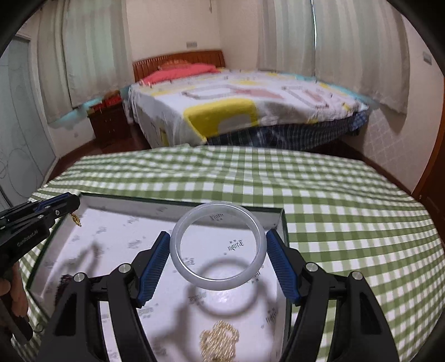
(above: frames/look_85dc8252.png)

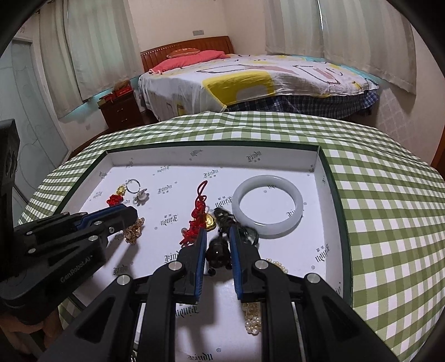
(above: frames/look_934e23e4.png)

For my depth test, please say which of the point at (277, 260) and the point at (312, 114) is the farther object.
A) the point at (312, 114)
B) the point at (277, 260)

A

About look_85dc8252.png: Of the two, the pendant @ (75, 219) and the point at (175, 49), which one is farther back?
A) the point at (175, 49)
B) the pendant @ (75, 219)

A

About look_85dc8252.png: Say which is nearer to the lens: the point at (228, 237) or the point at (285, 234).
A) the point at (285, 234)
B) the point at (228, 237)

A

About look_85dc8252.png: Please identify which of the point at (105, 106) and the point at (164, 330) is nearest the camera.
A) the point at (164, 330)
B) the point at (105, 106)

A

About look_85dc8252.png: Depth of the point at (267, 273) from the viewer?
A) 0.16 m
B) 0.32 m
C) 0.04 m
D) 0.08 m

A

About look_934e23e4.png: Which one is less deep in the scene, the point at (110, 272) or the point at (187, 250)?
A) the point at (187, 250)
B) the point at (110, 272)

A

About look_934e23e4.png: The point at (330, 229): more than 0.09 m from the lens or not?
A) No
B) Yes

B

